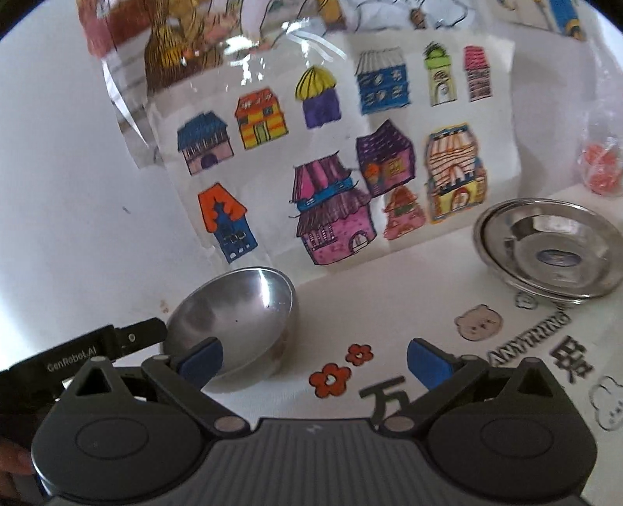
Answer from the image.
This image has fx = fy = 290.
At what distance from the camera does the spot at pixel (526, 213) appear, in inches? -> Looks like 9.5 inches.
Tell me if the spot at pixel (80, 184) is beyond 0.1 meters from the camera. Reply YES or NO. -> YES
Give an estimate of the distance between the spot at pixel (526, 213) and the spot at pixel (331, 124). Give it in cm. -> It comes to 22.1 centimeters.
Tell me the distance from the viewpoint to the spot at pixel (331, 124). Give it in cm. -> 22.7 centimeters, roughly.
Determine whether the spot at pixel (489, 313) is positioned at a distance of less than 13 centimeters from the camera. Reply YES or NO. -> NO
